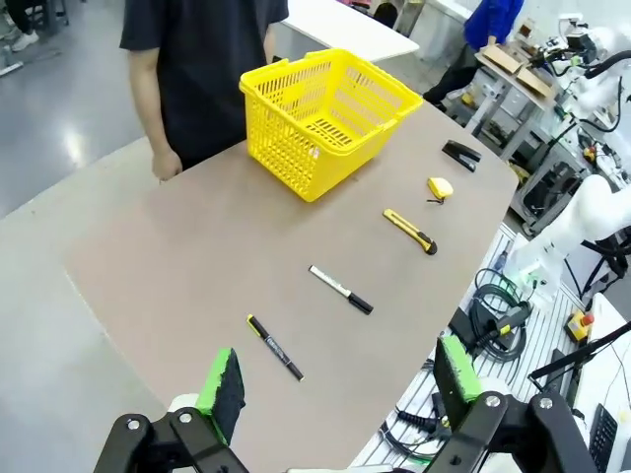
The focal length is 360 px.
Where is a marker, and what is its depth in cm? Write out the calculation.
Pixel: (252, 322)
Opposite edges: (248, 316), (301, 378)
Span in the image = sqrt((301 - 248)**2 + (378 - 316)**2) = 82 px
Actual span ~ 13.0 cm
Distance = focal length * actual span / span in the image = 360 * 13.0 / 82 = 57.1 cm
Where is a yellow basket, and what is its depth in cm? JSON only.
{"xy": [325, 110], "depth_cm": 90.2}
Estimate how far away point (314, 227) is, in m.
0.70
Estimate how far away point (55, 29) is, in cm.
241.3
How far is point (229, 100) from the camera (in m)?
0.82
